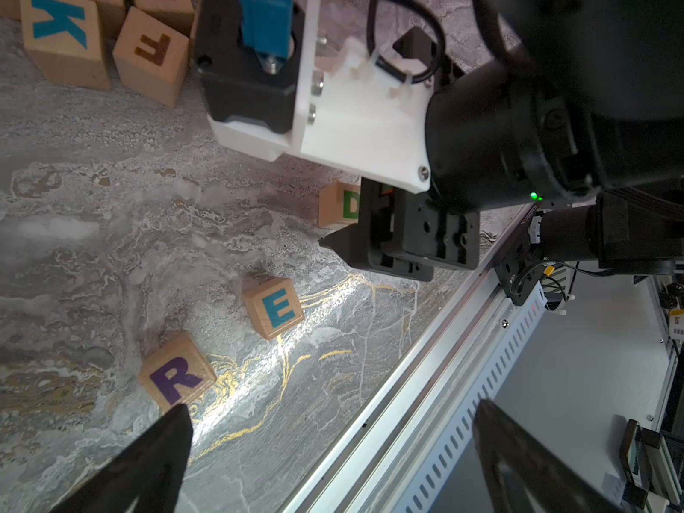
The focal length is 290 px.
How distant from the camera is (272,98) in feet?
0.304

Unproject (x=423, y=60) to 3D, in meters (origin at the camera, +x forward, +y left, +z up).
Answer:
(0.135, -0.038, 0.086)

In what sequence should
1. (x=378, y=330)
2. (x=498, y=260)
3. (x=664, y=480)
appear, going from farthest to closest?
(x=664, y=480) > (x=498, y=260) > (x=378, y=330)

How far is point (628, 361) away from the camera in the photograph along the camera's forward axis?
0.550 metres

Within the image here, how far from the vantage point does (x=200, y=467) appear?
0.189m

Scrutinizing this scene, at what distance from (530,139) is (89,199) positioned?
0.221m

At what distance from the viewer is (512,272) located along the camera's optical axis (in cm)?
36.1

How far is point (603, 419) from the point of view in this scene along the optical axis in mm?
487

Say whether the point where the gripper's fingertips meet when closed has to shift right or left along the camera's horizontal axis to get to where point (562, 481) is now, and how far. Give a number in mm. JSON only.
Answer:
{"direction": "right", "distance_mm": 50}

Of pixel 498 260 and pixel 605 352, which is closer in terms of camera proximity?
pixel 498 260

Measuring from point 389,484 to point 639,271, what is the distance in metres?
0.309

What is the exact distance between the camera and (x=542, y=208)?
15.99 inches

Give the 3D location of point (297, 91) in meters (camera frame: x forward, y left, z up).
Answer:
(0.095, 0.015, 0.051)

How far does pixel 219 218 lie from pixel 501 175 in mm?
171

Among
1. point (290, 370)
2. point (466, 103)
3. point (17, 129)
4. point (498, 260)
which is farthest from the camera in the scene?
point (498, 260)

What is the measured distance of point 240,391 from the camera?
20.3cm

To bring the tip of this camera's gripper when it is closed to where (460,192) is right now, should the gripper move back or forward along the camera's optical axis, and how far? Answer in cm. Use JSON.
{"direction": "forward", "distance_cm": 3.2}

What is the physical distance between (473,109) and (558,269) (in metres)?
0.415

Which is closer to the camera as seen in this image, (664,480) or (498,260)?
(498,260)

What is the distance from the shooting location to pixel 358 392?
0.828 ft

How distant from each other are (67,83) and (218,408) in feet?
0.674

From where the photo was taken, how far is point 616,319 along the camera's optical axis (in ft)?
1.740

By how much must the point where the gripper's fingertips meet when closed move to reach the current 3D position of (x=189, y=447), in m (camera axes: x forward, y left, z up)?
(-0.002, 0.048, -0.009)

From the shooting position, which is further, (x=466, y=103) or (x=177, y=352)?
(x=177, y=352)

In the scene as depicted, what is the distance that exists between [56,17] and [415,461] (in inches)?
15.34

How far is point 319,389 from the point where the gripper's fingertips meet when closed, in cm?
14.8

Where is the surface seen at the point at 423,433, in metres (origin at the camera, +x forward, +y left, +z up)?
(0.288, -0.080, -0.163)
